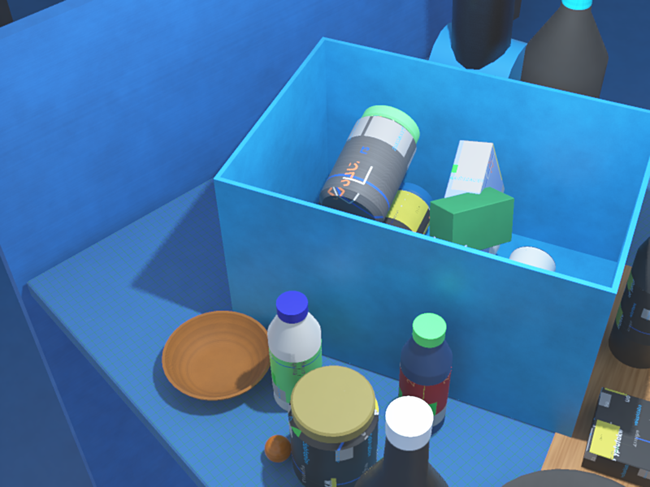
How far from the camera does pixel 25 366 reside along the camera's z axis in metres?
1.97

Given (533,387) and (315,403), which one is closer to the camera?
(315,403)

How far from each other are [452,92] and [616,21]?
2070 mm

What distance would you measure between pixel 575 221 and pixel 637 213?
0.24 meters

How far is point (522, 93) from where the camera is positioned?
0.97 metres

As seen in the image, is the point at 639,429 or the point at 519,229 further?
the point at 519,229

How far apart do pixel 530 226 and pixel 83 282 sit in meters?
0.54

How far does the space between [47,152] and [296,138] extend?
0.906ft

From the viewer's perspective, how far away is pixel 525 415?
923mm

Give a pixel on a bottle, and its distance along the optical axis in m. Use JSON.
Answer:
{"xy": [292, 345], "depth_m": 0.872}

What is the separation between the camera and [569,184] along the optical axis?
1028 millimetres

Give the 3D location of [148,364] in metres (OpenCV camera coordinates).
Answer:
(-0.192, 0.132, 0.995)

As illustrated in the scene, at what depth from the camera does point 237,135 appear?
1208 mm

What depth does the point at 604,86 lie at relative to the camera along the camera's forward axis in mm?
2622

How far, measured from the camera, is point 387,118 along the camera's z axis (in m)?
0.97

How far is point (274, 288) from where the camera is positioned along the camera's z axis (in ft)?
3.12

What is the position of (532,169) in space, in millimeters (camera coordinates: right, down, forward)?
(235, -84, 1035)

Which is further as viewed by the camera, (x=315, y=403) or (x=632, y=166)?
(x=632, y=166)

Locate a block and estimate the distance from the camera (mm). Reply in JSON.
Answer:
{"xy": [473, 219], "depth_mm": 889}
